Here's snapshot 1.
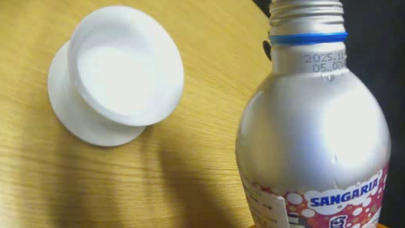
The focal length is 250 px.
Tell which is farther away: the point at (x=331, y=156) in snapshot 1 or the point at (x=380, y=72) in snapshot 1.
The point at (x=380, y=72) in snapshot 1
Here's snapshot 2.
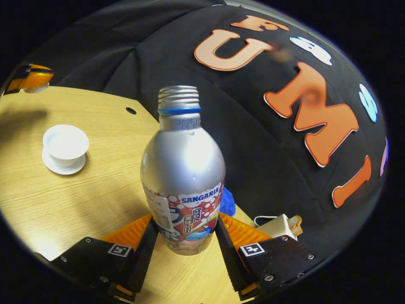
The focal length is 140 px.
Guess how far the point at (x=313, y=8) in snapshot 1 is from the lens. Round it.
Roughly 7 centimetres
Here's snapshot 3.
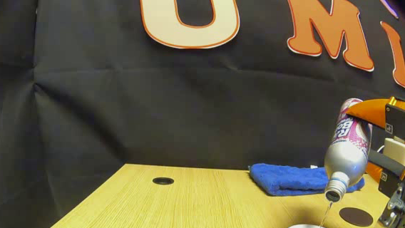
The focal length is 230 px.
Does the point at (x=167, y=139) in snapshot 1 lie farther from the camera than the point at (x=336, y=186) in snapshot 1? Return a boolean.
True
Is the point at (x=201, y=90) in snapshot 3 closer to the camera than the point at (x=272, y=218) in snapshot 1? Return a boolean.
False
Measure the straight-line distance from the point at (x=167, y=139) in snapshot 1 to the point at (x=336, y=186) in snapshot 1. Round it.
Roughly 21 centimetres
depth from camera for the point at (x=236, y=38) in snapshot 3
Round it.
Roughly 64 centimetres
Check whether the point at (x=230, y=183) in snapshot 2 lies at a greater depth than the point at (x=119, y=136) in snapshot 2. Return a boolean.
True
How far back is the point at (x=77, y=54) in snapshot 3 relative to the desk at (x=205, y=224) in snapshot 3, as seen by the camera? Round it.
Roughly 23 centimetres
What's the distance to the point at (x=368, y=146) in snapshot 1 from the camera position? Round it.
Roughly 6 centimetres
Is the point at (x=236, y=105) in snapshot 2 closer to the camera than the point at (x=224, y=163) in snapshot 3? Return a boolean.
True
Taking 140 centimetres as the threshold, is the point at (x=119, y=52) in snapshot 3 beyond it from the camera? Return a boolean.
False
